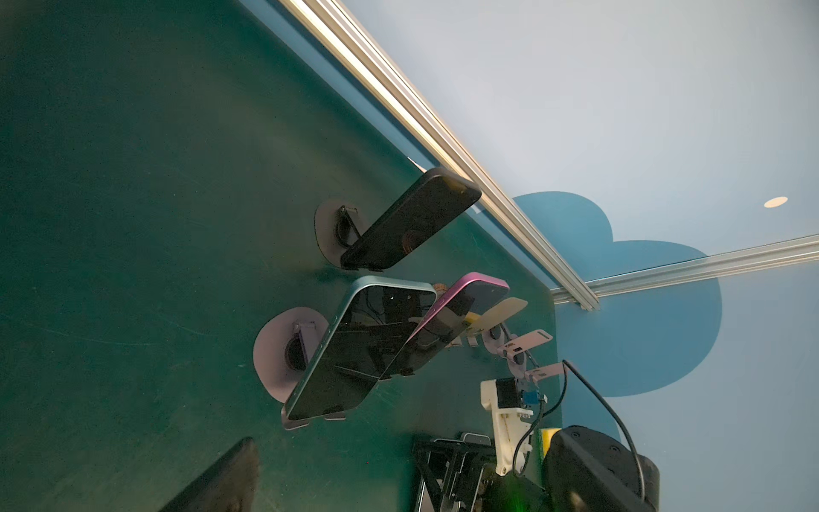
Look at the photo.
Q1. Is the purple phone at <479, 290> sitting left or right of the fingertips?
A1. Right for the purple phone at <479, 290>.

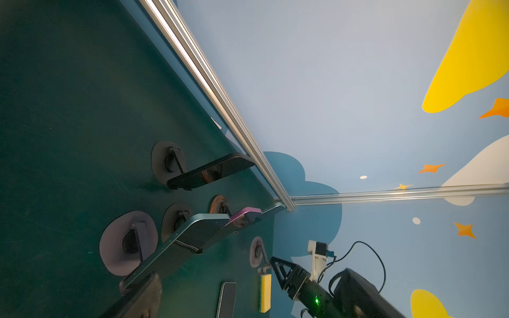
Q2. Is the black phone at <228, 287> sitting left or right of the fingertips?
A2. Left for the black phone at <228, 287>.

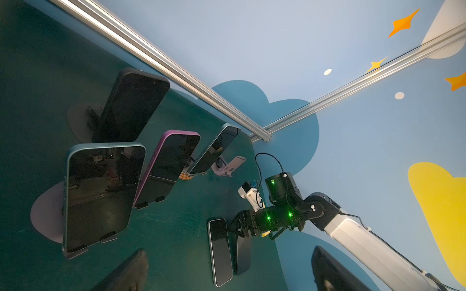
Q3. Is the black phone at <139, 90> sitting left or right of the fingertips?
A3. Left for the black phone at <139, 90>.

